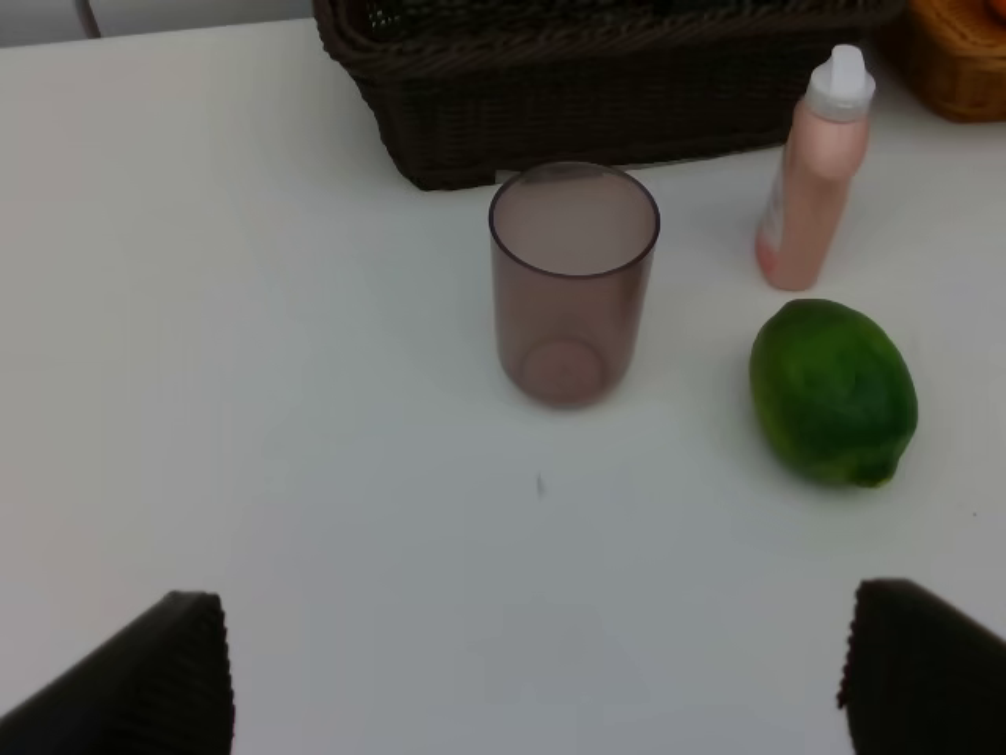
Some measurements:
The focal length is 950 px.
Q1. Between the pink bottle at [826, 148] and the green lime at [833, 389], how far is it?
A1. 11.5 cm

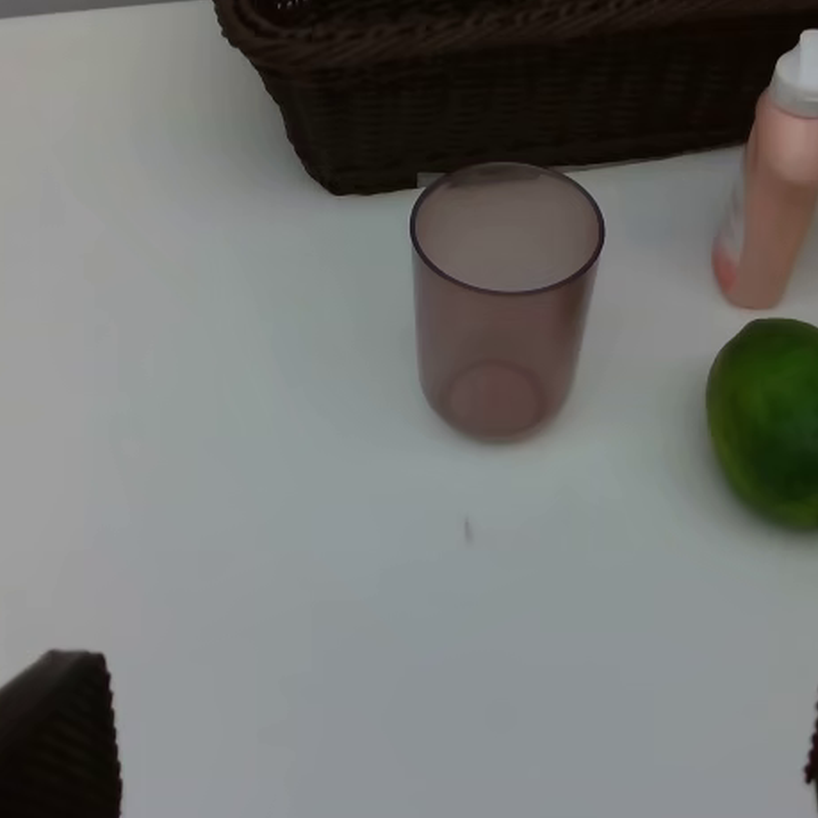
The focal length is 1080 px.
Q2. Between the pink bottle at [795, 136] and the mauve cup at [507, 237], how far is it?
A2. 12.2 cm

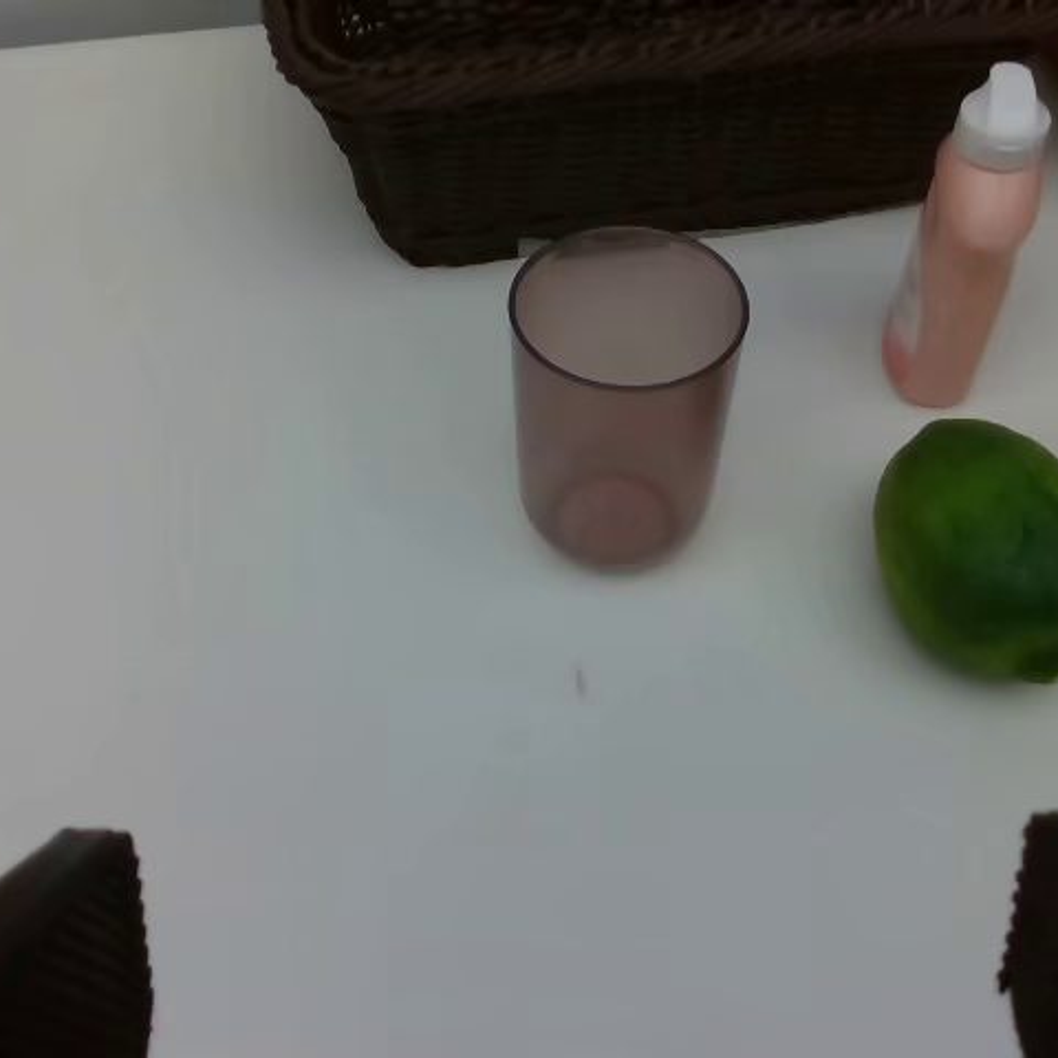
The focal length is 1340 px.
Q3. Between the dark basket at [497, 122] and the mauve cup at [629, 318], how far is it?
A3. 11.1 cm

